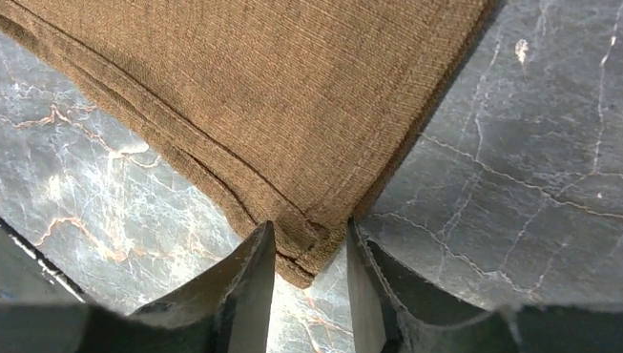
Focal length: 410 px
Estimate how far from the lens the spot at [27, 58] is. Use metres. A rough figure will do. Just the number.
0.22
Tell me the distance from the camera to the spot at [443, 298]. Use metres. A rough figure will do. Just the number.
0.08
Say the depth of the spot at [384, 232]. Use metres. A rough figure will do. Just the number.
0.15
